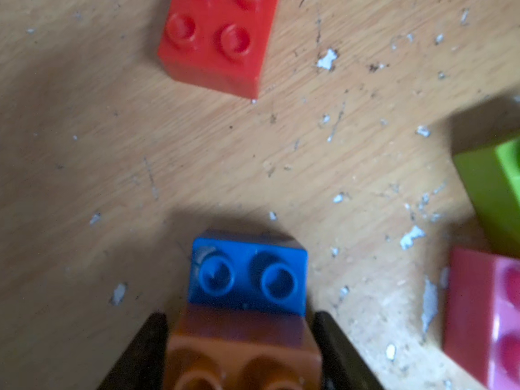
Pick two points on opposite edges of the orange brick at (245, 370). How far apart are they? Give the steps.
Actual span ≈ 3.5 cm
Edge pixels: (165, 362), (320, 378)
Span in the image = √((320 − 165)² + (378 − 362)²) = 156 px
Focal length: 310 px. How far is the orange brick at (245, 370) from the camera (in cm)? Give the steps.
Depth = focal length × actual span / span in the image = 310 × 3.5 / 156 = 7.0 cm
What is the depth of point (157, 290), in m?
0.100
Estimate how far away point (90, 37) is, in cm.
11.0
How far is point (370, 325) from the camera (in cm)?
9.6
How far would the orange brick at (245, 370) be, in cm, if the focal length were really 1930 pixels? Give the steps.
Depth = focal length × actual span / span in the image = 1930 × 3.5 / 156 = 43.3 cm
